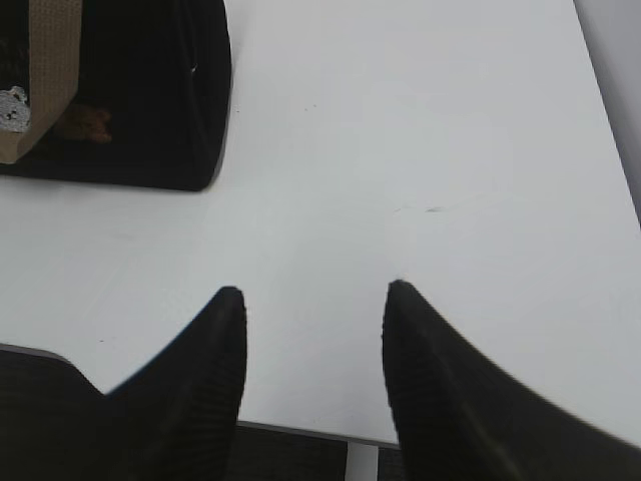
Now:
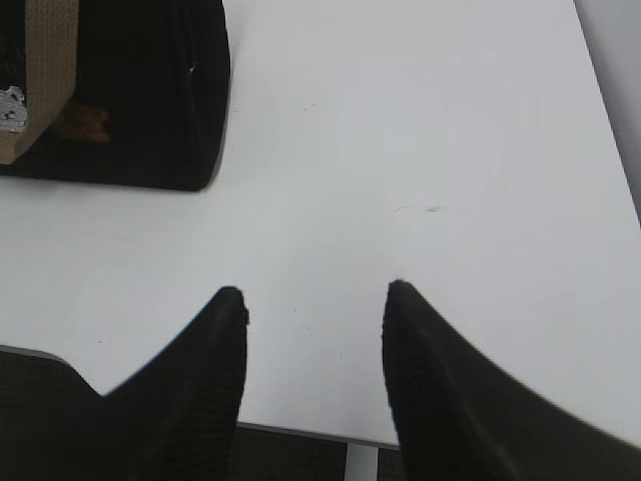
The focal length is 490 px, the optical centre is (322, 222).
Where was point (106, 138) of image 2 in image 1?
[108, 138]
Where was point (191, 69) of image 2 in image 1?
[193, 69]
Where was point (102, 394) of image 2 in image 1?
[104, 393]
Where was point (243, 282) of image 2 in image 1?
[243, 282]
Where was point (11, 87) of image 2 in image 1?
[14, 87]
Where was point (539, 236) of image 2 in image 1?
[539, 237]
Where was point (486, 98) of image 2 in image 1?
[486, 99]
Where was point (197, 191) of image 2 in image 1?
[199, 192]
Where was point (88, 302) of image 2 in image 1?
[90, 301]
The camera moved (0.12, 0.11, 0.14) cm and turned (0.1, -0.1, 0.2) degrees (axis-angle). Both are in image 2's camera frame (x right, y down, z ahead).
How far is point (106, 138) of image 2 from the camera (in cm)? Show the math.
Same point in image 1: (108, 138)
Lens distortion: small
Without the rotation = (108, 138) rotated by (-0.1, 0.1, -0.2) degrees = (109, 140)
Disparity in x = 109 − 106 = 3 px, too small to triangulate
Depth by eye ≈ 33.3 cm
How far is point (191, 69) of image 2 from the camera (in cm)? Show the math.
Same point in image 1: (193, 69)
Lens distortion: small
Without the rotation = (193, 69) rotated by (-0.1, 0.1, -0.2) degrees = (193, 70)
Disparity in x = 193 − 191 = 2 px, too small to triangulate
Depth by eye ≈ 31.0 cm
